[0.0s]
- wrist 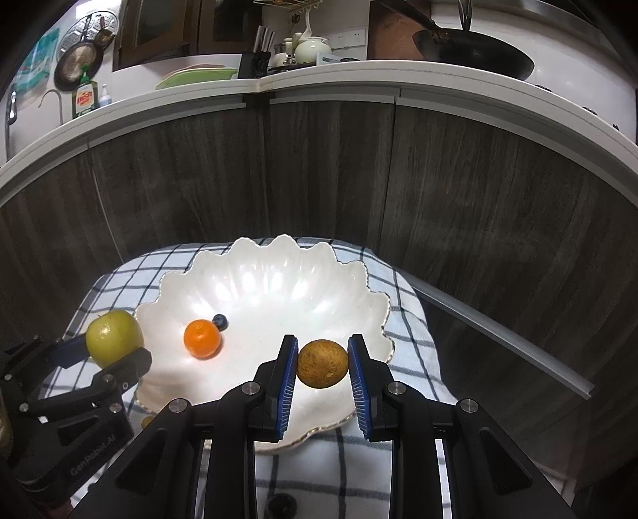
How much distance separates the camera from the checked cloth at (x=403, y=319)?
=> 0.305 metres
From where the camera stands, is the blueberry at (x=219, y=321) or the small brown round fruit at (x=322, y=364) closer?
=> the small brown round fruit
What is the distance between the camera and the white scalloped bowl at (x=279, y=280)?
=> 0.340 metres
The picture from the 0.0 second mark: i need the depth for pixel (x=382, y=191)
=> 0.423 metres
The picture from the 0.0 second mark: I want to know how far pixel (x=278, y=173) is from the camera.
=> 0.608 metres
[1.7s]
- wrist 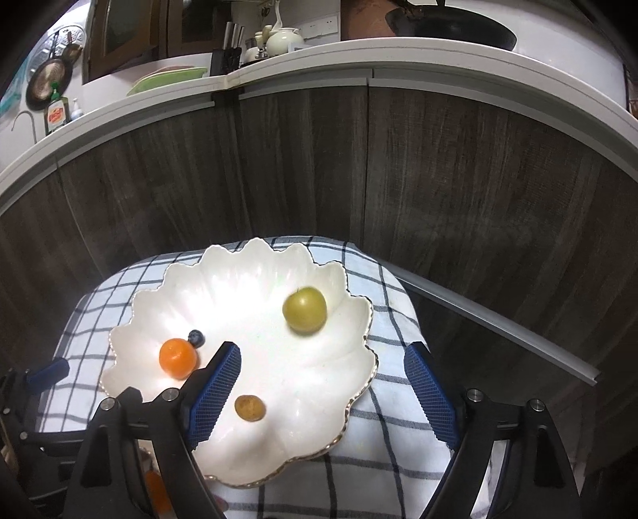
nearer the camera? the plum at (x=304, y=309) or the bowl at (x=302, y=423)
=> the bowl
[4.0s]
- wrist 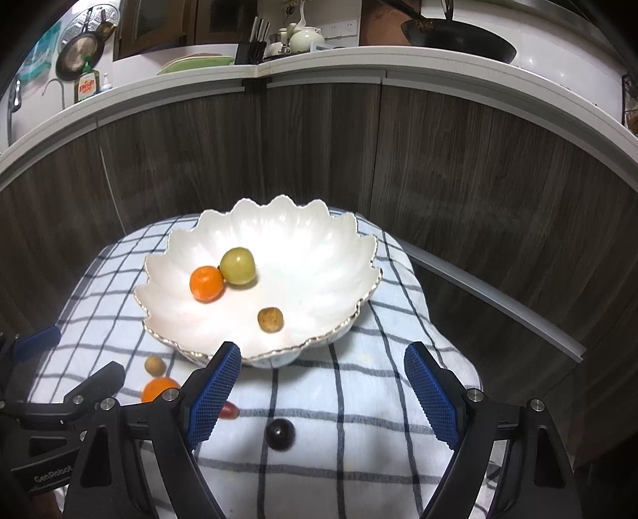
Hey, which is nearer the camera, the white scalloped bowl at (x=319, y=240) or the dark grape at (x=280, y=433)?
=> the dark grape
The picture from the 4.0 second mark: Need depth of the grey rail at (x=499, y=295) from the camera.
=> 0.387 metres
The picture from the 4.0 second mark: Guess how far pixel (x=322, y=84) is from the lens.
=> 0.415 metres
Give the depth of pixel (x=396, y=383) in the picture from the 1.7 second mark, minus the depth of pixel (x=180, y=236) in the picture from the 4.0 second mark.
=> -0.088 metres
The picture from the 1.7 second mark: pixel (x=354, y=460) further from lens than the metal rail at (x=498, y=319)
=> no
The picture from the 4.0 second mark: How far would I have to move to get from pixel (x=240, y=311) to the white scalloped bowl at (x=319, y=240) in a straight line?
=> 0.149 metres
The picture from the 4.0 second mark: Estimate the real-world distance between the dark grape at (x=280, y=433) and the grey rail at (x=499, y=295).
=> 0.448 metres
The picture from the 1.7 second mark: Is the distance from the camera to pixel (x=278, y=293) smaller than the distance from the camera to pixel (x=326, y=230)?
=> yes
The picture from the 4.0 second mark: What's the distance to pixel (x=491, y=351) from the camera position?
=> 0.438 metres
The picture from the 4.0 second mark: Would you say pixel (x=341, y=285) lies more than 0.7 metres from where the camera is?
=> no
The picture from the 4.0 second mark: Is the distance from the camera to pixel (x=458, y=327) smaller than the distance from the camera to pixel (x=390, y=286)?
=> no
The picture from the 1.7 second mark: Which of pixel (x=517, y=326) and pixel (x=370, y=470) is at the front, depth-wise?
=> pixel (x=370, y=470)
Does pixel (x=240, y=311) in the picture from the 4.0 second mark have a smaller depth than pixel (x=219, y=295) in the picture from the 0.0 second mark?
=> yes
